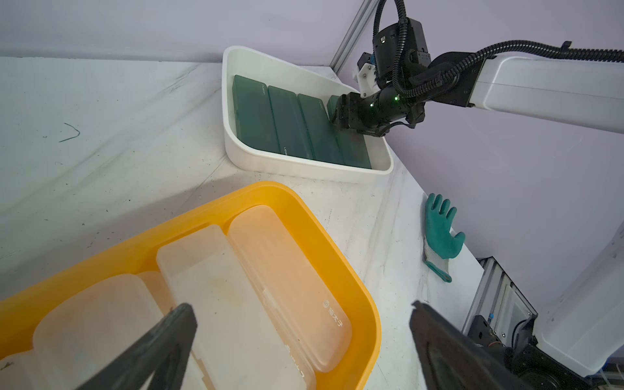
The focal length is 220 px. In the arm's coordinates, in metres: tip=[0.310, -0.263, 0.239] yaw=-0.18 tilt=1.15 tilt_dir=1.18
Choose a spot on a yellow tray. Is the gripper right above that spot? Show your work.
Yellow tray: pixel (131, 257)
Where the gripper would land: (234, 343)
Error right in the image ≈ -0.110 m
Error up in the image ≈ 0.060 m
Image right, in the arm's axes = (cos(yaw), sin(yaw)) = (cos(-0.18), sin(-0.18)) = (0.984, -0.179)
Image up, in the arm's axes = (-sin(yaw), cos(yaw)) = (0.179, 0.984)
Move = error right × image right + error up × image up = -0.110 × (0.984, -0.179) + 0.060 × (0.179, 0.984) = (-0.098, 0.079) m
New position = tip + move = (0.310, -0.263) + (-0.098, 0.079) = (0.212, -0.184) m
Length of the move = √((-0.098)² + 0.079²) = 0.126 m
Lined up (within 0.02 m)? 0.126 ≥ 0.02, so no
